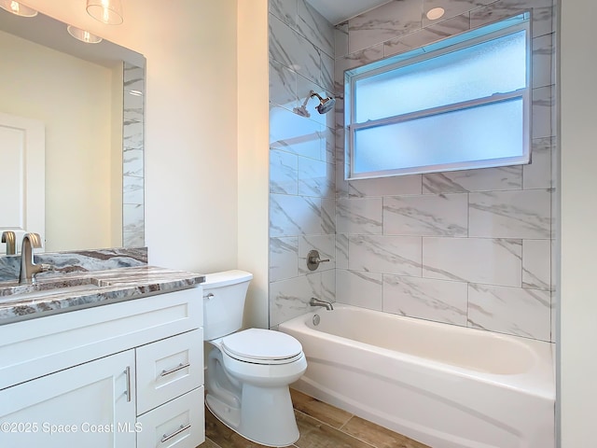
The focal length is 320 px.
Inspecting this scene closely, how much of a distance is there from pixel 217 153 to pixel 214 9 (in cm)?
97

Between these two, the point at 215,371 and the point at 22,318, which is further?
the point at 215,371

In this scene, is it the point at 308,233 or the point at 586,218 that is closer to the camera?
the point at 586,218

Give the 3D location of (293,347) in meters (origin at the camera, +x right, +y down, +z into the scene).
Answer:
(-0.03, 0.65, 1.67)

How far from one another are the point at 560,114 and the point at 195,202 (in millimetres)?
1875

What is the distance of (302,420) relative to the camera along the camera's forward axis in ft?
5.91

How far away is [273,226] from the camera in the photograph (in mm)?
2176

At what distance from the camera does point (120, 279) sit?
1.38 m

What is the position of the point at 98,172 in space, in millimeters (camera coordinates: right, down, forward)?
(-1023, -265, 1617)

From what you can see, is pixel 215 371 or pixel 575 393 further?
pixel 215 371

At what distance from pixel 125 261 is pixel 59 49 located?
106cm

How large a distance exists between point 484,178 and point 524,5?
1053 millimetres

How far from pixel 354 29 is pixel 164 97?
5.57 feet

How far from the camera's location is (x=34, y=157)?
4.64 ft

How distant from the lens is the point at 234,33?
230 cm

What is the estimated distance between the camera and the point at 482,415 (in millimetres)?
1443

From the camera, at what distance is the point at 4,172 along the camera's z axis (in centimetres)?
133

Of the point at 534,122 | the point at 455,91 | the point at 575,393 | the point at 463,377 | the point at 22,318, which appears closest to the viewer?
the point at 22,318

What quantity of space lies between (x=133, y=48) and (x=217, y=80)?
57cm

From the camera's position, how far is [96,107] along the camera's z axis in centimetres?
161

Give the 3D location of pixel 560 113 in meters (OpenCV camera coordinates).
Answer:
(0.95, -0.40, 1.15)

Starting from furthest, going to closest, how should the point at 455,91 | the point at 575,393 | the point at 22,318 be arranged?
the point at 455,91
the point at 575,393
the point at 22,318

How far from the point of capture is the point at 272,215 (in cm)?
217
